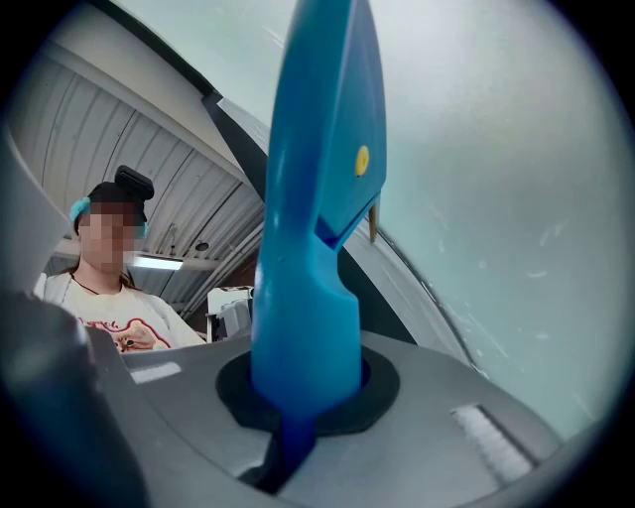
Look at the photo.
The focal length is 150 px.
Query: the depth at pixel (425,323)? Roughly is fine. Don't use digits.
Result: Seventeen centimetres
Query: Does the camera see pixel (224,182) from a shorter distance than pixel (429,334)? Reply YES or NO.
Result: NO
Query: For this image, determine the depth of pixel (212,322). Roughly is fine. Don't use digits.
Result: Sixteen centimetres
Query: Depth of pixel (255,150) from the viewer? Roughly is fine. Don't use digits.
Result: Thirty-two centimetres
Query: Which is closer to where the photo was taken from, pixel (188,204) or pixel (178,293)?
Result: Pixel (188,204)
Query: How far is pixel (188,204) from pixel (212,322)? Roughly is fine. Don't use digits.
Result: Two hundred fourteen centimetres
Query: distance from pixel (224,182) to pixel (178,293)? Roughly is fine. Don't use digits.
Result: Two hundred eighty-seven centimetres
